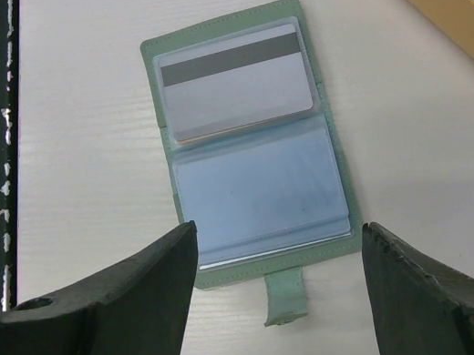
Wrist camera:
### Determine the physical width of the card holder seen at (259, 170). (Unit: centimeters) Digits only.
10.0

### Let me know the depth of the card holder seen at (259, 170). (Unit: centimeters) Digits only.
23.0

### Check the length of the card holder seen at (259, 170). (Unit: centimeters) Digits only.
16.1

